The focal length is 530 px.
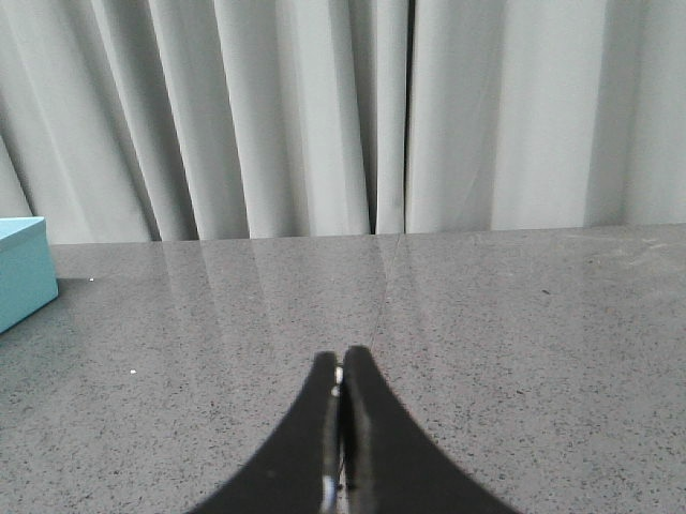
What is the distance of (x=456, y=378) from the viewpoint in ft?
1.408

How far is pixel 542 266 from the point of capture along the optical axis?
0.609 meters

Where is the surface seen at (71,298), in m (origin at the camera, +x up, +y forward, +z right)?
(-0.067, 0.667, -0.336)

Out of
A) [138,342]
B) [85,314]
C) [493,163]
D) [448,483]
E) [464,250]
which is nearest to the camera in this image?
[448,483]

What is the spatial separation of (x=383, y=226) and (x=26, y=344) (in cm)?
46.2

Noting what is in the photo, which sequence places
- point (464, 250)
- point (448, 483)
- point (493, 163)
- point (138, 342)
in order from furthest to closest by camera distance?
point (493, 163) → point (464, 250) → point (138, 342) → point (448, 483)

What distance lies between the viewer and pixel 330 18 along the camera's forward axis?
2.168ft

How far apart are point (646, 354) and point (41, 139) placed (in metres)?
0.853

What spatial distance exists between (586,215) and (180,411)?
0.560m

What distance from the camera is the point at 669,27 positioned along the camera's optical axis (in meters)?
0.619

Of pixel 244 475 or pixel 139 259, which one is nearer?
pixel 244 475

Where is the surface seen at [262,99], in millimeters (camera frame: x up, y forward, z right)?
(205, 744, -109)

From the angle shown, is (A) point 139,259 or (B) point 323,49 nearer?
(B) point 323,49

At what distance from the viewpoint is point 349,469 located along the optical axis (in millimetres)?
91

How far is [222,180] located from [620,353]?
0.595 m

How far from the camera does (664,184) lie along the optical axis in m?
0.688

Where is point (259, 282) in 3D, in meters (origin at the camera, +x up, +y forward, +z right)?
(-0.047, 0.654, -0.099)

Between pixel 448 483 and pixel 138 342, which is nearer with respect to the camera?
pixel 448 483

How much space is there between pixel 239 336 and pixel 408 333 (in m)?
0.169

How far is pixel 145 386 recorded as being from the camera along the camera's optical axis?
0.468 m

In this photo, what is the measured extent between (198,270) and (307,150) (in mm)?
226

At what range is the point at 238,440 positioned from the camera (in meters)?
0.388

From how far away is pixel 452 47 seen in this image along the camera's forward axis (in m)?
0.656
